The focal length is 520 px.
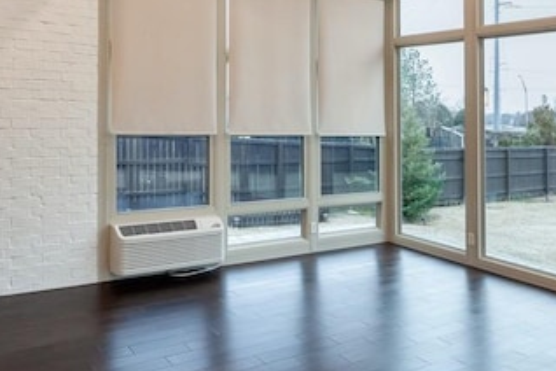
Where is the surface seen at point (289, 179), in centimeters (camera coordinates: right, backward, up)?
(11, -532, 8)

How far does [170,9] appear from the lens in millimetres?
4333

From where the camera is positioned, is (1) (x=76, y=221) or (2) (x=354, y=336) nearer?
(2) (x=354, y=336)

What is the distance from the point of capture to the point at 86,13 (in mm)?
4039

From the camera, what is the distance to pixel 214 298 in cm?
409

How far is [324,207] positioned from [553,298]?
2.21m

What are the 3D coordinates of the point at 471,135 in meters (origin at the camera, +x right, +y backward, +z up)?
(1.82, -4.97, 0.49)

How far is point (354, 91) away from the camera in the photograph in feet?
18.1

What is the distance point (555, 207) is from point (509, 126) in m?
0.79

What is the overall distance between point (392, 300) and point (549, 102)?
2.15m

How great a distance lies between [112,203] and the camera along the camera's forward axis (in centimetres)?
437

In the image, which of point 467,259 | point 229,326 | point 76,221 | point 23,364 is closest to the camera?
point 23,364

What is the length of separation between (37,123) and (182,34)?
4.60 ft

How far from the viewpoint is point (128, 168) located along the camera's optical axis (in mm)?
4432

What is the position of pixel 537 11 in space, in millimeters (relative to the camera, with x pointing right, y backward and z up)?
(2210, -4377, 1491)

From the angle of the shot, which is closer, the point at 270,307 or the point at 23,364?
the point at 23,364

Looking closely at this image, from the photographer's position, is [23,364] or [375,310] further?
[375,310]

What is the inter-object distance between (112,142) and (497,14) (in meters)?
3.61

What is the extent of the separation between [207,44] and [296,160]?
1.52m

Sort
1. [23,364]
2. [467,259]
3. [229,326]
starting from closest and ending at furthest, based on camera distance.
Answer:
1. [23,364]
2. [229,326]
3. [467,259]

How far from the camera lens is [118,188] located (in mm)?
4399

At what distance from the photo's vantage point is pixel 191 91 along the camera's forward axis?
14.7 ft

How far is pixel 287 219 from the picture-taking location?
17.6 ft
